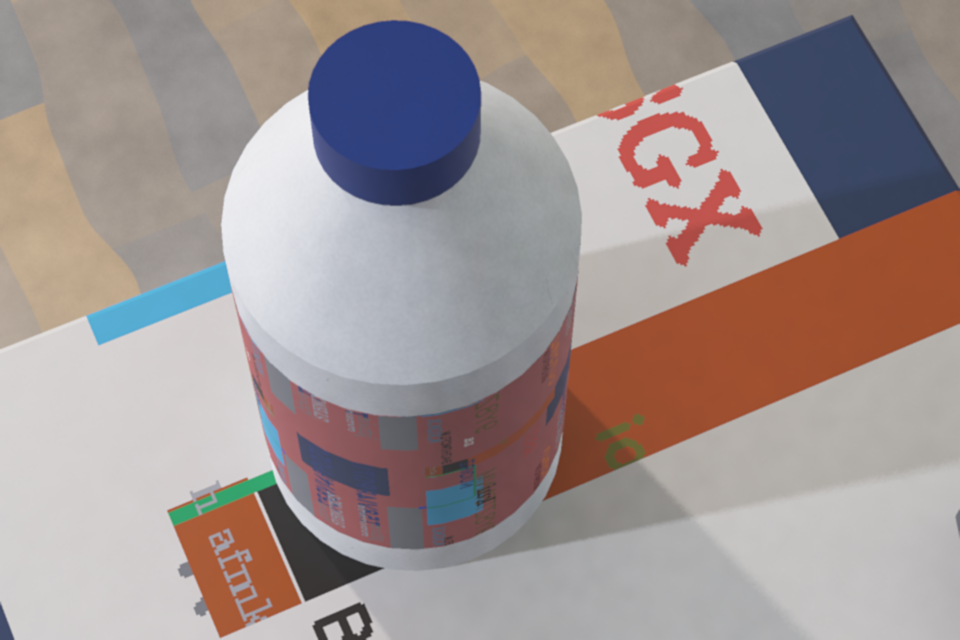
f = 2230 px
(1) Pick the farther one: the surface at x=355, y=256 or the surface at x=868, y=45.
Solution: The surface at x=868, y=45.
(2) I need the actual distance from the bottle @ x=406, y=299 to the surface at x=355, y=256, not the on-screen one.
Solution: 0.5 inches.
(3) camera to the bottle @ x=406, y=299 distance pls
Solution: 15.9 inches.
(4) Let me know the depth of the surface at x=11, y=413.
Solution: 20.6 inches.
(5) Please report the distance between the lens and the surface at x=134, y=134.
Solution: 53.2 inches.
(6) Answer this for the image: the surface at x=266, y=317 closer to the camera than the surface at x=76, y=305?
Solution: Yes.
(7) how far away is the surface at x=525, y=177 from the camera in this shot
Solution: 16.2 inches.
